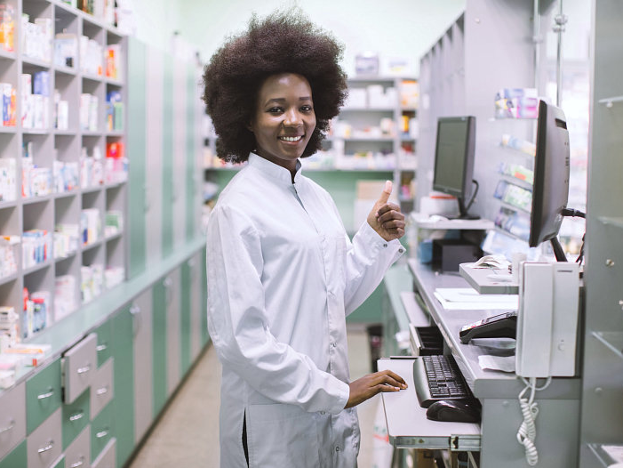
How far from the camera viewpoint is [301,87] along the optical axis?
187 centimetres

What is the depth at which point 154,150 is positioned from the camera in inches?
185

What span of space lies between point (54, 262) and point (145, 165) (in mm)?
1388

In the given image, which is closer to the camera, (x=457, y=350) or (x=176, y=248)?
(x=457, y=350)

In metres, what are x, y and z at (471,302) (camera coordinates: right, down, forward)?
(0.58, 0.25, 2.63)

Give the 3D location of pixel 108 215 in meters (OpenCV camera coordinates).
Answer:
(-1.15, -0.10, 4.05)

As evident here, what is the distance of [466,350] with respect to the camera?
202cm

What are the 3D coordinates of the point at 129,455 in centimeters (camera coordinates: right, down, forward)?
(-94, 113, 368)

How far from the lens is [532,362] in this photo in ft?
5.77

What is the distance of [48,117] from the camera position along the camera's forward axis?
3.03 m

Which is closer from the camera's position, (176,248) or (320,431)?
(320,431)

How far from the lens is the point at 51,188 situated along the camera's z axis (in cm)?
311

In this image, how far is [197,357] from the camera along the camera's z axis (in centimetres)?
563

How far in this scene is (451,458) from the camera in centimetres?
221

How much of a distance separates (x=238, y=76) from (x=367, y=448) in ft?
8.79

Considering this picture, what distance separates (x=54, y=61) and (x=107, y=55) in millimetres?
730

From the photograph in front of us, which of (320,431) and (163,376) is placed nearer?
(320,431)

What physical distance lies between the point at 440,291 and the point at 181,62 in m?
3.31

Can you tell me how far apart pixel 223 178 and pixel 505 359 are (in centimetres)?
561

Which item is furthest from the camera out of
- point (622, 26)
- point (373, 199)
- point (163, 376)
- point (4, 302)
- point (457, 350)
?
point (373, 199)

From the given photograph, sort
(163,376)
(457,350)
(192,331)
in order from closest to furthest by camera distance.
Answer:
(457,350)
(163,376)
(192,331)

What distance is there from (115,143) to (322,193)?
7.56 ft

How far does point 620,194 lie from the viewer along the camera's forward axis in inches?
69.2
